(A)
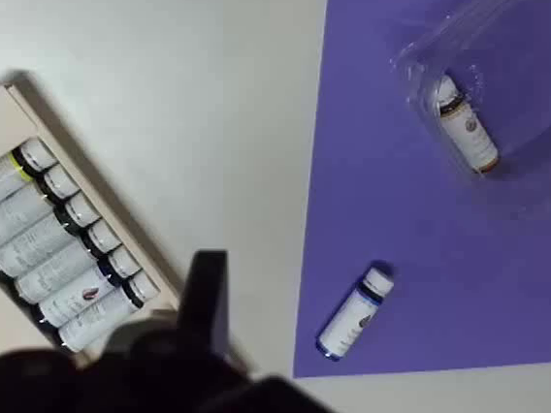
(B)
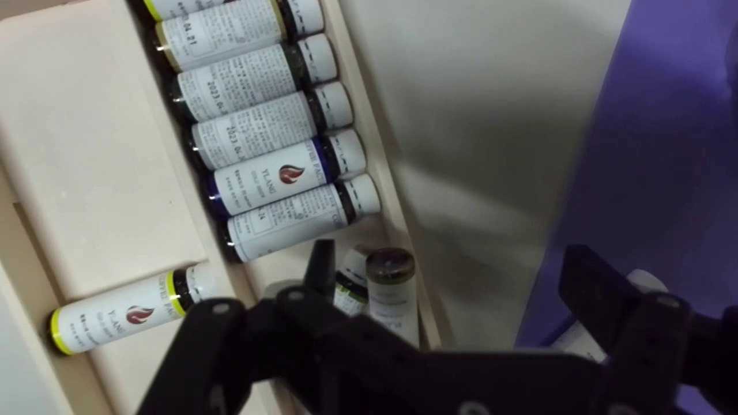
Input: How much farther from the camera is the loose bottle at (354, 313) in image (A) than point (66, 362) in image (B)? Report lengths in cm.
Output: 35 centimetres
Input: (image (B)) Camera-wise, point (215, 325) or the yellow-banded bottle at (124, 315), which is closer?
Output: point (215, 325)
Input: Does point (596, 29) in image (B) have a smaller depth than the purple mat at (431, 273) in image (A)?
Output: yes
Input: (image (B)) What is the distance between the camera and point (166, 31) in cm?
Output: 19 centimetres
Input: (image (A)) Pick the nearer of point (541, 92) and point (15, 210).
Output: point (15, 210)
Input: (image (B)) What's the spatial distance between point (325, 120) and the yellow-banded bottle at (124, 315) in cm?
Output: 13 centimetres
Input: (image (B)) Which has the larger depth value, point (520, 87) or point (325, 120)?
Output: point (520, 87)
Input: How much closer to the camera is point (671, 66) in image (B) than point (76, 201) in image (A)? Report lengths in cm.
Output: 22 centimetres
